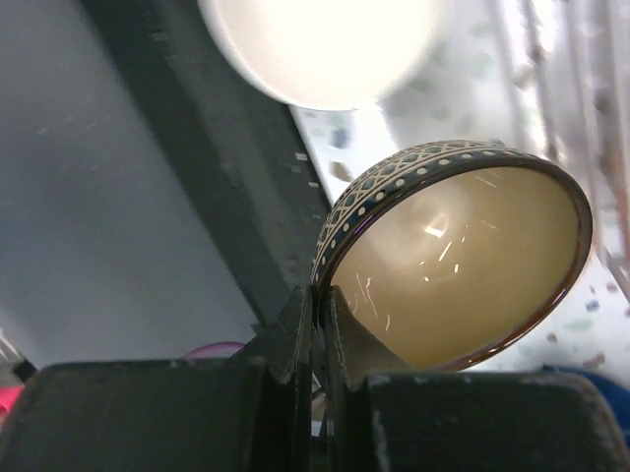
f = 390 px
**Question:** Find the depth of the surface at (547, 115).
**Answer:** 235 mm

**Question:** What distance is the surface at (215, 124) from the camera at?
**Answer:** 285 mm

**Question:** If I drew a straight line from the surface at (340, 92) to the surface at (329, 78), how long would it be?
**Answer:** 21 mm

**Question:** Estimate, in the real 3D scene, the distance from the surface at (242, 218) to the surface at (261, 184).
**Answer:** 38 mm

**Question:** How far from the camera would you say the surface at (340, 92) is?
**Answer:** 203 mm

